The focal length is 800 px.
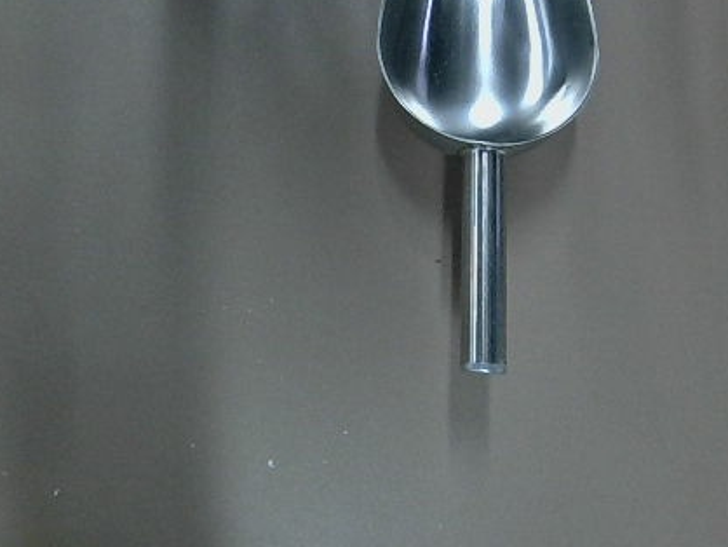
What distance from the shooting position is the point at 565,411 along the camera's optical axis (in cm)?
38.1

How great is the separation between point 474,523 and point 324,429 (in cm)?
8.2

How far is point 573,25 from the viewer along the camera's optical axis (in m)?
0.354

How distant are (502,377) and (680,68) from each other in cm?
17.3

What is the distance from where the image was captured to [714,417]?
1.265ft

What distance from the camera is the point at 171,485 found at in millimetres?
367

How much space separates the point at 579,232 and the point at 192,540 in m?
0.229

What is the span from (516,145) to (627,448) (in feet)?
0.510

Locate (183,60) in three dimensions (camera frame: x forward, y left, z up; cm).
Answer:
(37.6, 8.5, 10.1)

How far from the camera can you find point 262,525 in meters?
0.369

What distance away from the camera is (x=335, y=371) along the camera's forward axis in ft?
1.229

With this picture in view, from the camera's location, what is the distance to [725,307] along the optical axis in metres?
0.388

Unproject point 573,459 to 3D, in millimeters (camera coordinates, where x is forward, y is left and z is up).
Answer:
(380, -98, -87)

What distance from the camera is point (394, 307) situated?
37.8cm
